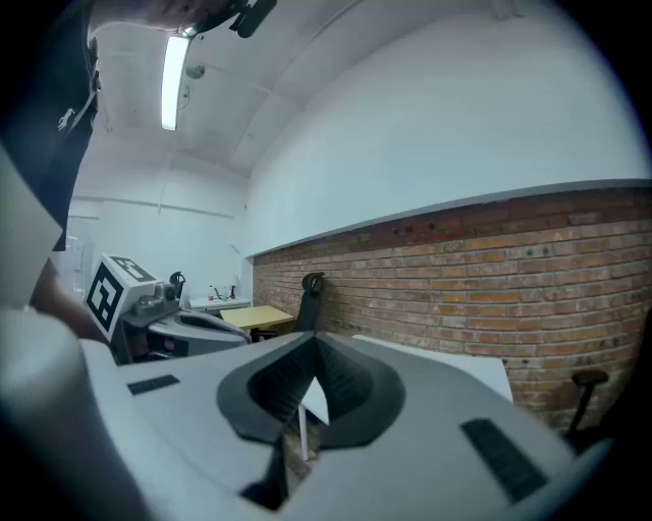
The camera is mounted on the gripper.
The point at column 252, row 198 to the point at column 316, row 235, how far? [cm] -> Best guess: 175cm.
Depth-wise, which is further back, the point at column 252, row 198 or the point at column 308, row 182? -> The point at column 252, row 198 lies farther out.
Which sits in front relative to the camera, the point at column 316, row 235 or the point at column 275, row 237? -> It's the point at column 316, row 235.
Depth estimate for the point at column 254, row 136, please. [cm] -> Its depth is about 175cm.
